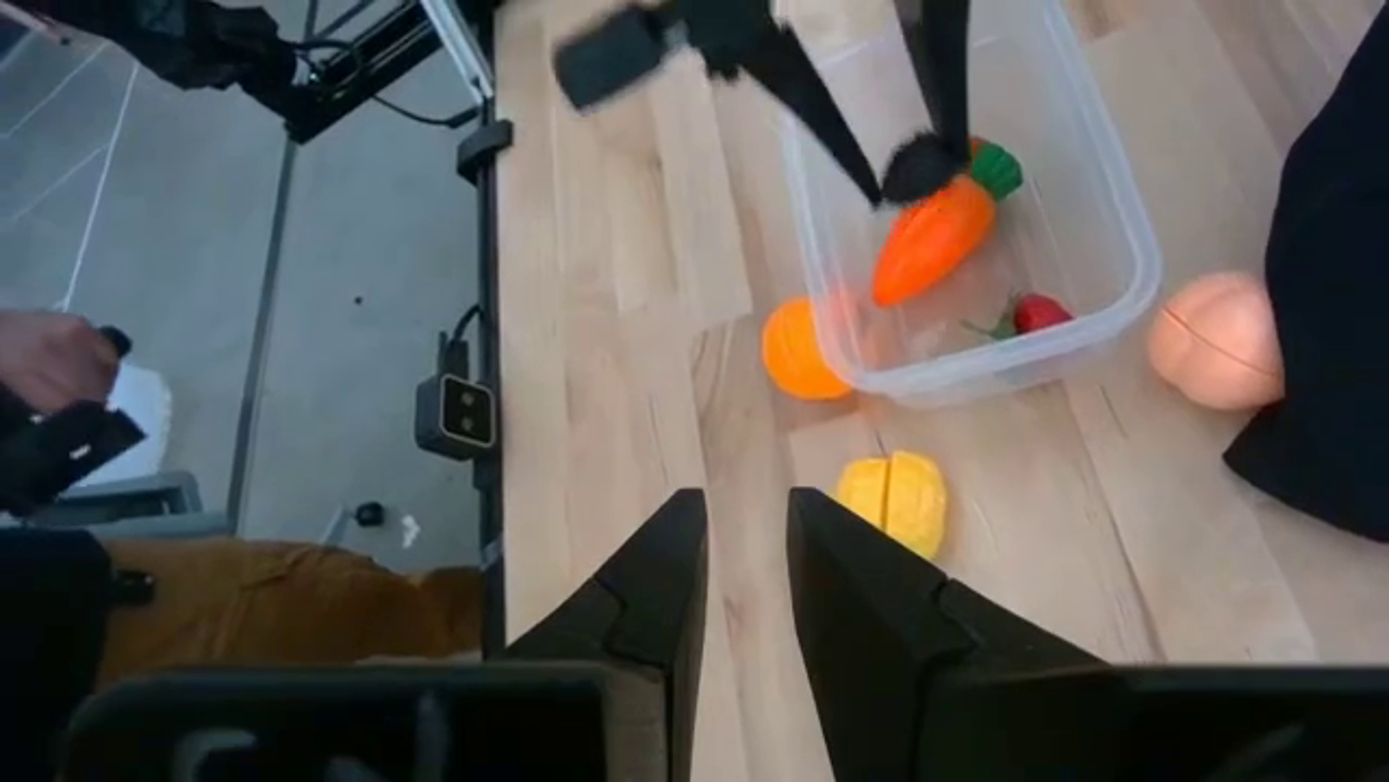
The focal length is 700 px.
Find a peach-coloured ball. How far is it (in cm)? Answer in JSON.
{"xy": [1214, 342], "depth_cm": 25.6}
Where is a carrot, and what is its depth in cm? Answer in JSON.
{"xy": [934, 235], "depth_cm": 33.4}
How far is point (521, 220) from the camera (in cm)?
54.6
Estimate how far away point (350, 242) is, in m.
2.316
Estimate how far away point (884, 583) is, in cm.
7.4
